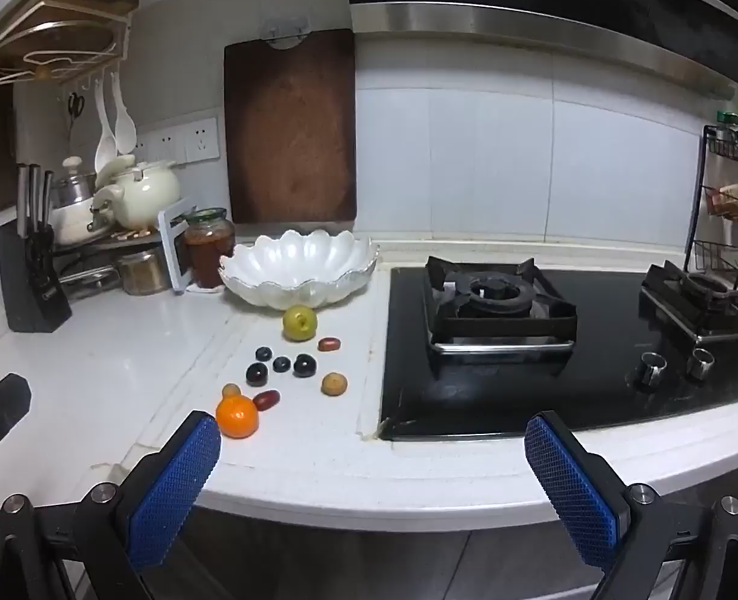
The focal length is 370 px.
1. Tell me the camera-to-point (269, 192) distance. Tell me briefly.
Point (269, 192) sits about 72.0 cm away.
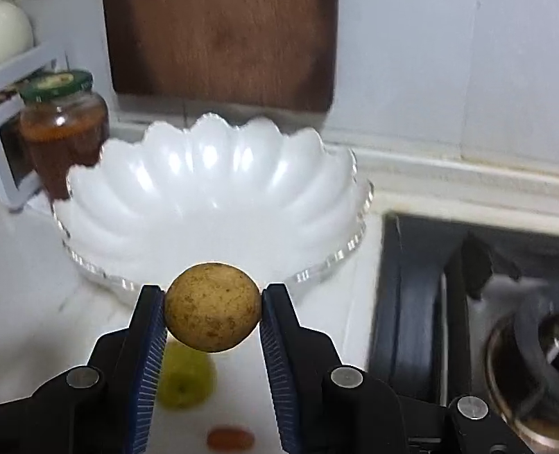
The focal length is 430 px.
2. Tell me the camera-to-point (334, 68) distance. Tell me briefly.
Point (334, 68) sits about 40.7 cm away.
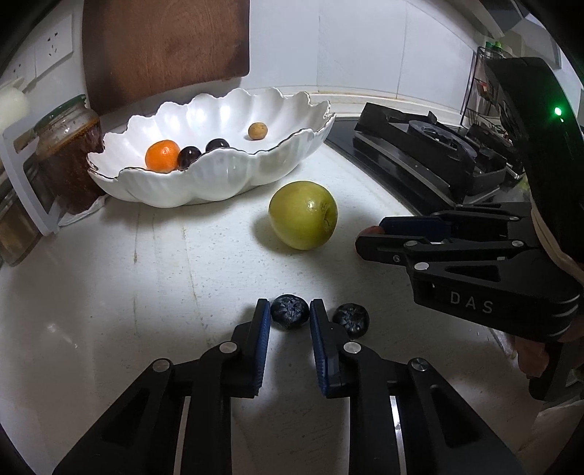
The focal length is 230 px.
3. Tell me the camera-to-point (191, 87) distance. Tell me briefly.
Point (191, 87) sits about 27.8 cm away.
